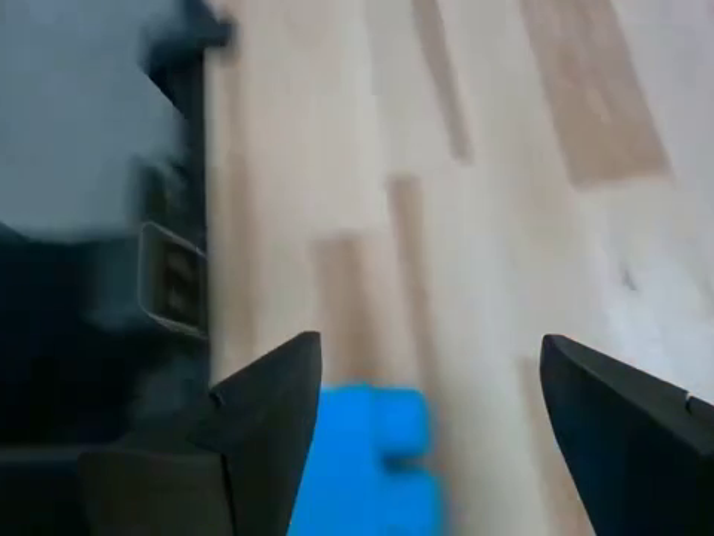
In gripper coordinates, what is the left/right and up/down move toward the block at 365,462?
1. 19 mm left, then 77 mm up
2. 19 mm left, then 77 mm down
2. 19 mm left, then 77 mm down
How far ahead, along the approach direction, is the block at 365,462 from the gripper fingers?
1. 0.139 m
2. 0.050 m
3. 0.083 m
2. 0.050 m
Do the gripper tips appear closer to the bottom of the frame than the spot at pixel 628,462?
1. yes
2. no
2. no
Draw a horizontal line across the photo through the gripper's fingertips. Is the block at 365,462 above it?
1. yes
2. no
2. no
